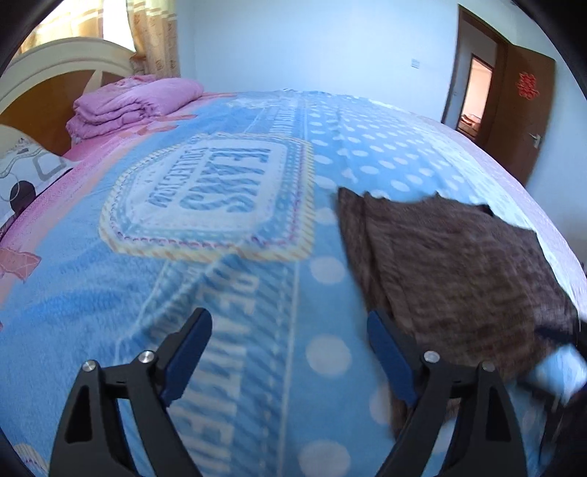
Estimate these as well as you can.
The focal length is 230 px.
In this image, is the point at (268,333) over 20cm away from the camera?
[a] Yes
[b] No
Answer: [b]
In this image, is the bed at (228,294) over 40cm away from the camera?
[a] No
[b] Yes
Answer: [a]
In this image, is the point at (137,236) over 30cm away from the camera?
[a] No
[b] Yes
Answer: [a]
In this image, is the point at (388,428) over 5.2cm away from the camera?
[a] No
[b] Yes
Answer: [b]
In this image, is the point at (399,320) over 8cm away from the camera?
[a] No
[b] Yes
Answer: [b]
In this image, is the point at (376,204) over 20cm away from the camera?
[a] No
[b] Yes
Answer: [b]
